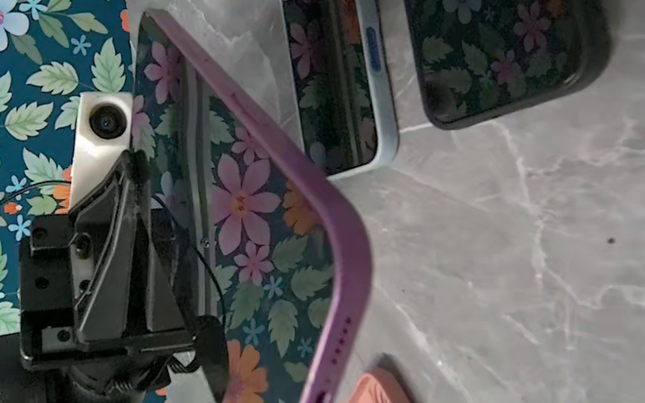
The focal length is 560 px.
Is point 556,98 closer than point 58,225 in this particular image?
Yes

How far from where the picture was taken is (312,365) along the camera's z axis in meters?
0.115

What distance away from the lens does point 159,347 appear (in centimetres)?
25.3

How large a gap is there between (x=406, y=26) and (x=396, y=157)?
58mm

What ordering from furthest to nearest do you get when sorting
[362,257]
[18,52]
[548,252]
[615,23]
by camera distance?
[18,52]
[548,252]
[615,23]
[362,257]

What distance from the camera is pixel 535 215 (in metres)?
0.232

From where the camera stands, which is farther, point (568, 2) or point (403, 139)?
point (403, 139)

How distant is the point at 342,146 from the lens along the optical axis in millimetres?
316

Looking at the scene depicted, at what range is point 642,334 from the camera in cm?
20.5

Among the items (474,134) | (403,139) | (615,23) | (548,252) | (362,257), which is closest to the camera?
(362,257)

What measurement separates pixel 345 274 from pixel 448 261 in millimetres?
173

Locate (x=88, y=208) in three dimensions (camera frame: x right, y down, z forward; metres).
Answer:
(-0.111, 0.003, 0.252)

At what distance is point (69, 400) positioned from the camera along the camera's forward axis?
0.941 ft

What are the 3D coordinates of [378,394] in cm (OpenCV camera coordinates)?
(2.6, 9.6, 32.2)

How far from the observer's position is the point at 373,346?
324 millimetres

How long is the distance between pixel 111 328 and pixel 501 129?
17.7 centimetres

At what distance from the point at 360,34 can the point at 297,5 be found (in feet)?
0.205

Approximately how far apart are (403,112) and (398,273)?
0.075 meters

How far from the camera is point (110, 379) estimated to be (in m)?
0.274

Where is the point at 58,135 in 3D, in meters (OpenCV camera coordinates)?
(-0.377, -0.089, 0.744)

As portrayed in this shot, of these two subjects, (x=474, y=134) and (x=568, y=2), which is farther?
(x=474, y=134)

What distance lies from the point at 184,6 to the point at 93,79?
317 millimetres

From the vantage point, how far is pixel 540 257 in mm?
232
